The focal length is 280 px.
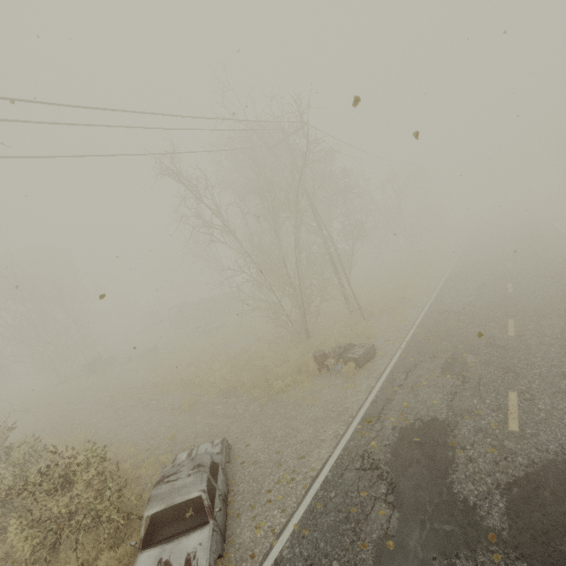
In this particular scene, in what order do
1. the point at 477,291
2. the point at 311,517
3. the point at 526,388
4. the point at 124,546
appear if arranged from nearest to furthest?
1. the point at 311,517
2. the point at 124,546
3. the point at 526,388
4. the point at 477,291

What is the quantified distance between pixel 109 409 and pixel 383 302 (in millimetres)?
17509

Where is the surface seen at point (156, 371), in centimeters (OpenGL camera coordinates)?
(-823, -577, -1836)

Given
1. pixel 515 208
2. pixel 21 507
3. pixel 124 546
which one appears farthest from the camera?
pixel 515 208

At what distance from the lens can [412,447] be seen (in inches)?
262

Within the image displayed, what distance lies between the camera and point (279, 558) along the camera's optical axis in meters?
5.25

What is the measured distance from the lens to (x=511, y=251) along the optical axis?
68.8ft

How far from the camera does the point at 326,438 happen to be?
8164 mm

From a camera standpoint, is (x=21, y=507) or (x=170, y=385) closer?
(x=21, y=507)

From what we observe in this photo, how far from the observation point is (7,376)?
29.8 metres

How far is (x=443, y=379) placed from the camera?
28.8 ft

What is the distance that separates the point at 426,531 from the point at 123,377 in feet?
72.9

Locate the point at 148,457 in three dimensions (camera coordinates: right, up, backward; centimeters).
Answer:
(-490, -635, -1029)

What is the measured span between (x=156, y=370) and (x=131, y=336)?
22.0 m

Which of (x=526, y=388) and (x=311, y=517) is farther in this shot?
(x=526, y=388)

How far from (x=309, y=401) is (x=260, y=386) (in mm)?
3164

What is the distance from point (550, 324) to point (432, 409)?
6.18 meters

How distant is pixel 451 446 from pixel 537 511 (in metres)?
1.76

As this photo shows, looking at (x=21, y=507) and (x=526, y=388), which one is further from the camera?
(x=21, y=507)

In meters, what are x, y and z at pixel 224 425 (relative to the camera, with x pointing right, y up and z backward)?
(-2.25, -5.46, -10.82)

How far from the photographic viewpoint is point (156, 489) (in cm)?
648

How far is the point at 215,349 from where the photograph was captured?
19406 millimetres
